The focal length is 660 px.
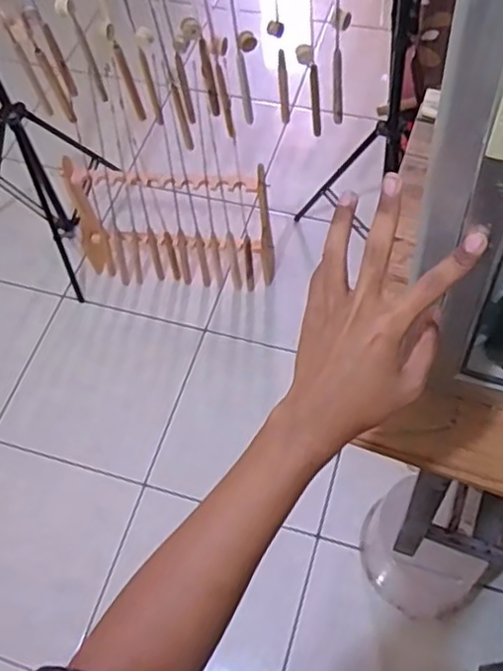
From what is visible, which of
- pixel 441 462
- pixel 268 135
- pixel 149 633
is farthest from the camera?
pixel 268 135

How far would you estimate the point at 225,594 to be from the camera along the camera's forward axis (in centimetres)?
43.3

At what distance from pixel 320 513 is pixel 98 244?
0.826m

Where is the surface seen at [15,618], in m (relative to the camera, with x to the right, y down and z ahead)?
(-0.476, 0.569, 1.391)

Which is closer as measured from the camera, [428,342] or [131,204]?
[428,342]

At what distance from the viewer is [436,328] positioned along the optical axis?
17.94 inches

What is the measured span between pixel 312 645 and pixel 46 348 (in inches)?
35.47

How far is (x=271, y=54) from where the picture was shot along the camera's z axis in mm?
1151

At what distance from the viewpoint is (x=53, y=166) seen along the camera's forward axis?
165.0 cm

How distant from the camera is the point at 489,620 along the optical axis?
126.9 centimetres

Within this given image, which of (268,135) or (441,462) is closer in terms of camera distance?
(441,462)

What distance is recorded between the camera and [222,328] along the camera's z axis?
164.1 centimetres

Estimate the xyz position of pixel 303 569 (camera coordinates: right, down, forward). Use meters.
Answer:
(0.105, 0.465, 1.341)

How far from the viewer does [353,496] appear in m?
1.366

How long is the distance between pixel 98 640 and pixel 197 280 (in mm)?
1287

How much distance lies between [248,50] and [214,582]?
0.985 metres

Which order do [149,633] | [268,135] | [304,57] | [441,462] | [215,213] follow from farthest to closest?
[268,135], [215,213], [304,57], [441,462], [149,633]

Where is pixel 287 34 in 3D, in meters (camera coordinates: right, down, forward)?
(0.062, -0.523, 1.113)

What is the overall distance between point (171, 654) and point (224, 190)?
46.11 inches

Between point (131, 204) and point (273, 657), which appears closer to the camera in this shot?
point (273, 657)

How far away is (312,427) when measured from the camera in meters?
0.435

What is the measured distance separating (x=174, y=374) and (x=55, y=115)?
623mm

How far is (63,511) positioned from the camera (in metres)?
1.478
